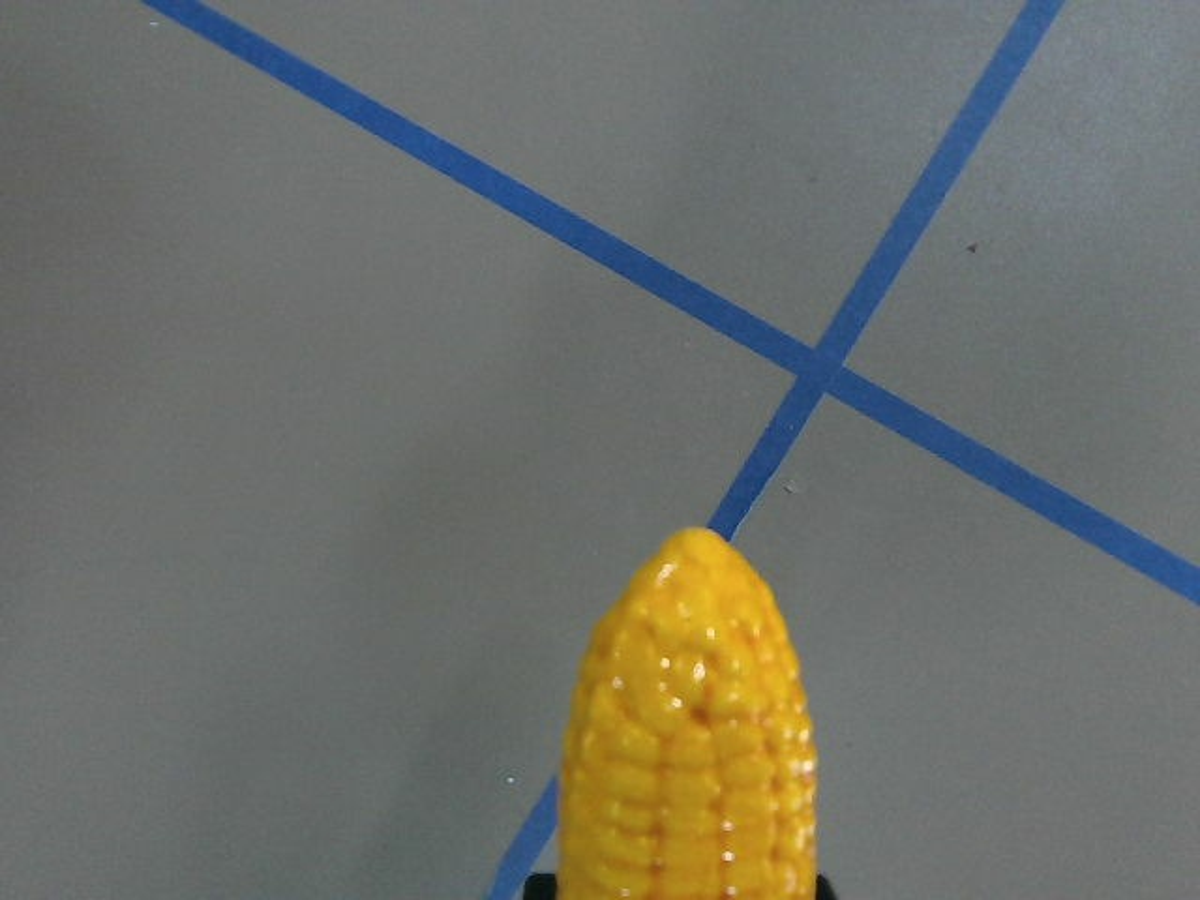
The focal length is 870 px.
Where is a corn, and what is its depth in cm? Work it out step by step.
Position in the image: (689, 754)
Endpoints: (572, 714), (807, 714)
Apparent size = 807 - 572 = 235 px
Physical size: about 4.4 cm
Distance = focal length * physical size / apparent size = 870 * 4.4 / 235 = 16.3 cm
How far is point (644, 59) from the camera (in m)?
0.285
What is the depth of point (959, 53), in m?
0.273
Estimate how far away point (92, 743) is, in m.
0.319
